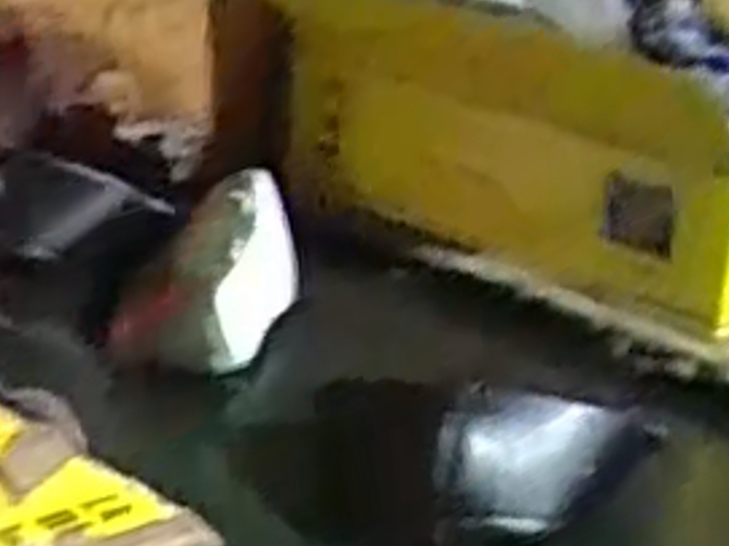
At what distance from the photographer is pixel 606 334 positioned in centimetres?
109.3

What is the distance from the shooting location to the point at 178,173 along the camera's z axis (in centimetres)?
132.5

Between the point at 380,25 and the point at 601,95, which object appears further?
the point at 380,25

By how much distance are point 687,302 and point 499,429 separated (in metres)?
0.277

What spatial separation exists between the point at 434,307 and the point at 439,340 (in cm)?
2.6

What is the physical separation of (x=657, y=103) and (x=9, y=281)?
47.5cm

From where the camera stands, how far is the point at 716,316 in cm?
109.6

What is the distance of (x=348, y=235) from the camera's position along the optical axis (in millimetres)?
1320

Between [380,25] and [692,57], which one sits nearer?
[692,57]

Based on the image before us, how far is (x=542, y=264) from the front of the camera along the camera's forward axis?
1.200 m

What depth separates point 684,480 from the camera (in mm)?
1083

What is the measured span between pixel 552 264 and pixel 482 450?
34.2 centimetres

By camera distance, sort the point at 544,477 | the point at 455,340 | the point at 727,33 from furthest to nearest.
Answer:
1. the point at 455,340
2. the point at 727,33
3. the point at 544,477

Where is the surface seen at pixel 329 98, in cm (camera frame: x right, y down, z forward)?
(-2.9, -14.4, 131.0)

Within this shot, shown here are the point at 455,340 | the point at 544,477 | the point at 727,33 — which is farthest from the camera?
the point at 455,340

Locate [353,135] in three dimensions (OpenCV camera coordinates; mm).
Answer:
(-9, -113, 1306)

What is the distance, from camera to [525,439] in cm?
86.2

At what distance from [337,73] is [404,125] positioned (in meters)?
0.072

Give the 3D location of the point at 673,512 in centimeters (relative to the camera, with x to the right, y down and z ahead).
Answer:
(21.5, 16.7, 109.0)

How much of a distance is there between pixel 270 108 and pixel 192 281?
0.319 m

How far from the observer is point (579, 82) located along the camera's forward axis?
1126 millimetres

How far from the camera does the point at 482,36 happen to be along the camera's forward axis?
1181 mm

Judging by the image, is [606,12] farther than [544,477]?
Yes
